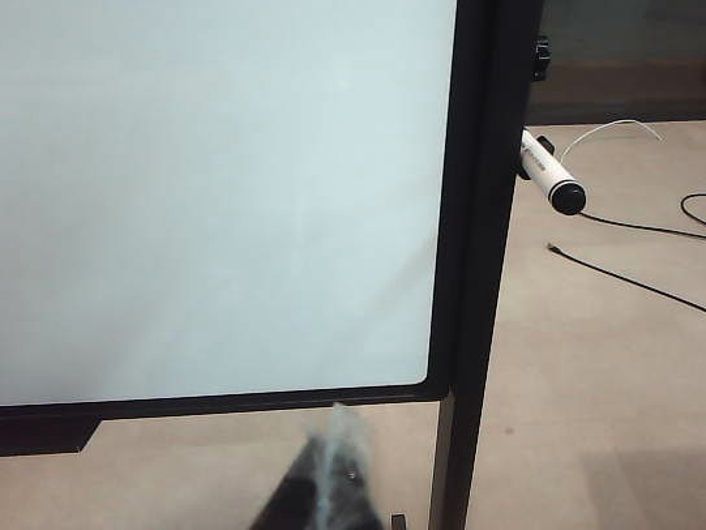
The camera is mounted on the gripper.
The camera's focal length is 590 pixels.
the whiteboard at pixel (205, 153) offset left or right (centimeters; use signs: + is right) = -8.5
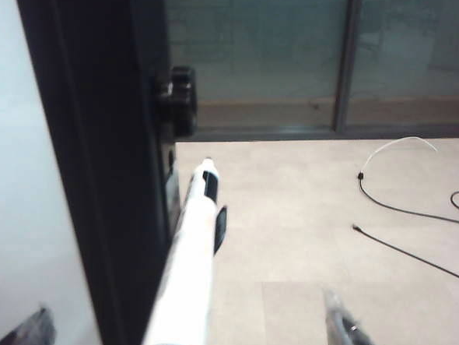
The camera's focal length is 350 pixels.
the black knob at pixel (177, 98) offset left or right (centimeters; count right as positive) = -0.5
